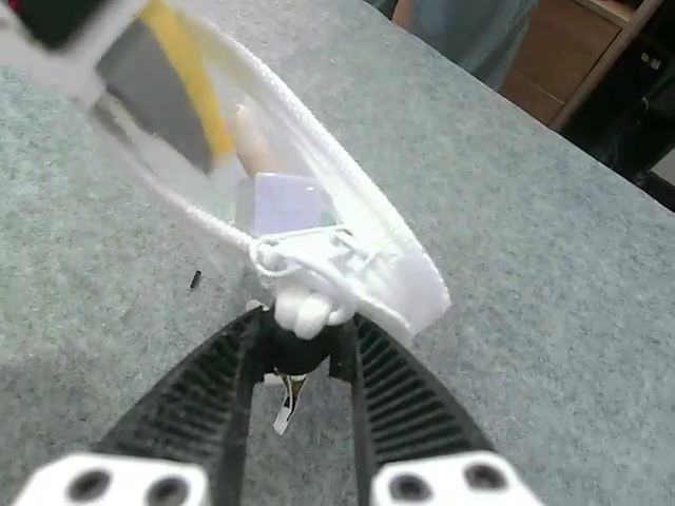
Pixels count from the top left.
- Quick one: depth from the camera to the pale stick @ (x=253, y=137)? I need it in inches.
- It's 5.4 in away.
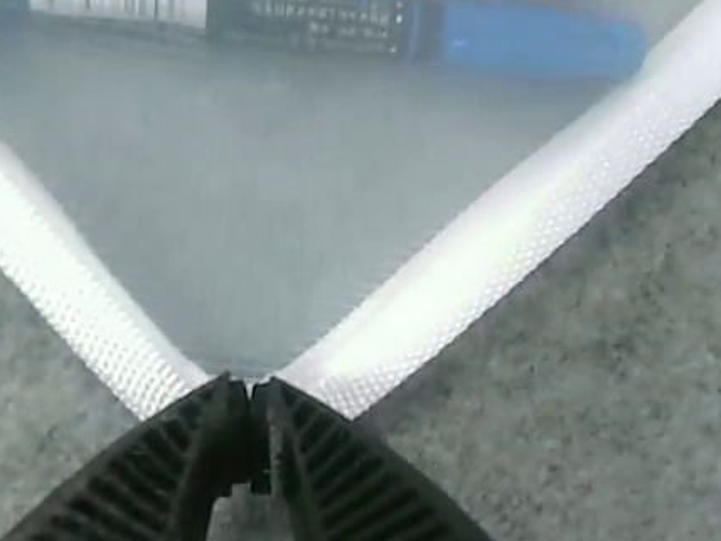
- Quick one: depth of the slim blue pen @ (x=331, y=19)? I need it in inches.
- It's 5.6 in away.
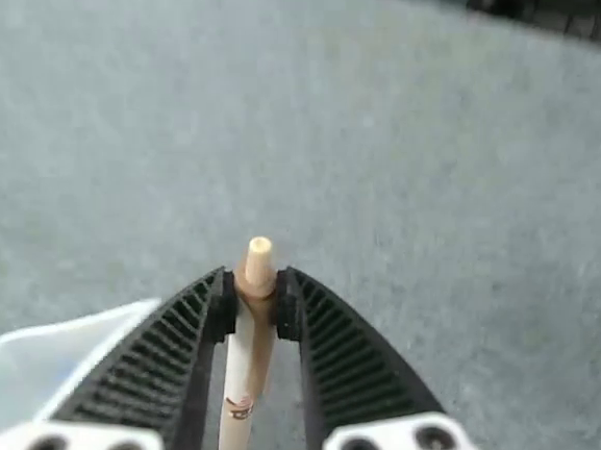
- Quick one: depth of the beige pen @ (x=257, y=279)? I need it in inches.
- It's 5.0 in away.
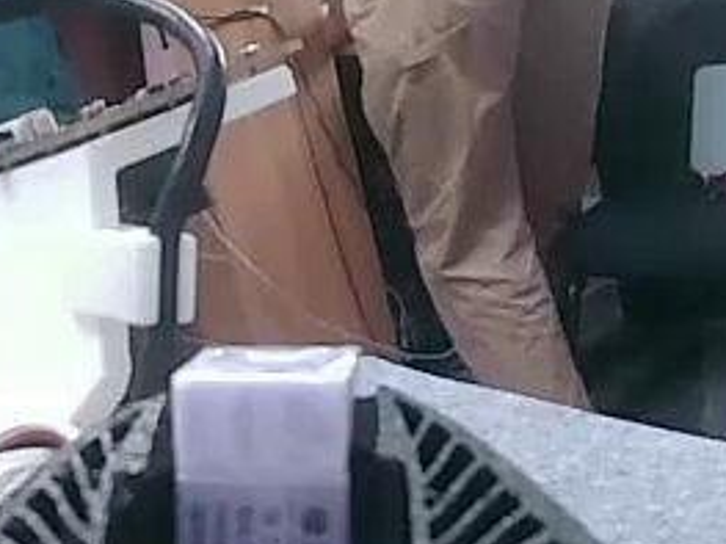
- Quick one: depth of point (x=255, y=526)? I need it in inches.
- It's 4.8 in away.
